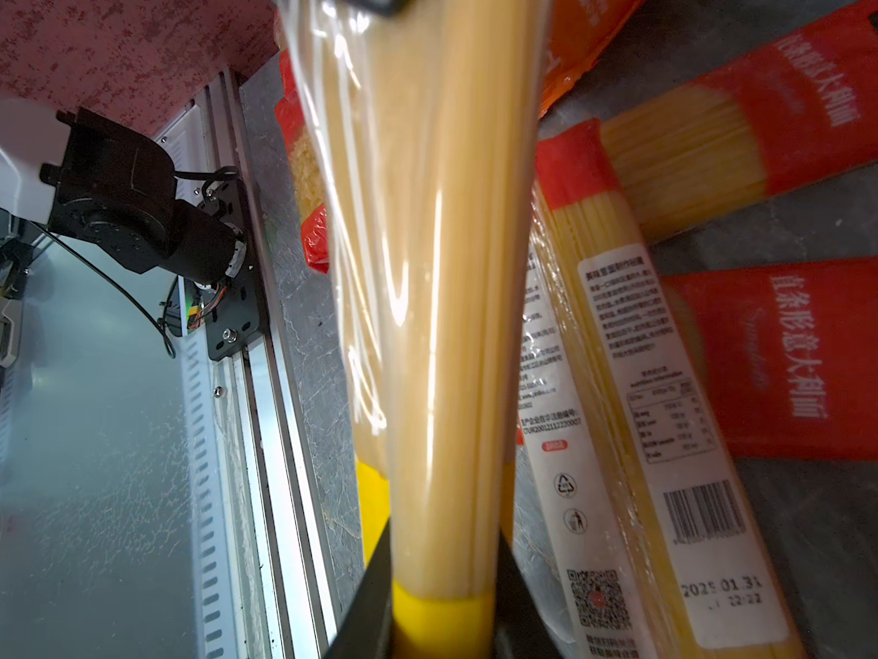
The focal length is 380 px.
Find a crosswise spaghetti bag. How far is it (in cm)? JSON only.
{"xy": [857, 89], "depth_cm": 18.2}
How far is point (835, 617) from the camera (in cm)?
16.0
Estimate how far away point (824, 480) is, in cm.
17.2
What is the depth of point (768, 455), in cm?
17.3
